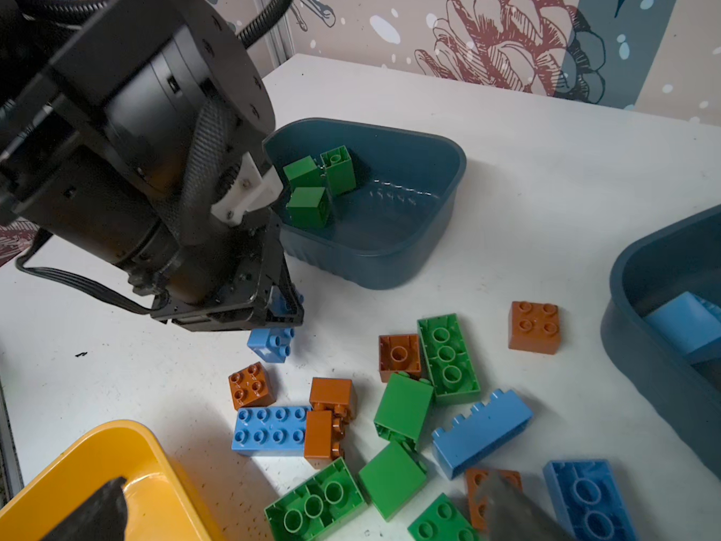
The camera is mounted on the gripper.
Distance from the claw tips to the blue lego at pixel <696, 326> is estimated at 28.9 cm.
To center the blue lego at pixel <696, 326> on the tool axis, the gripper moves 25.4 cm to the right and 3.7 cm down.
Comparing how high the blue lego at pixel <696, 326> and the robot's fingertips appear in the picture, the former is higher.
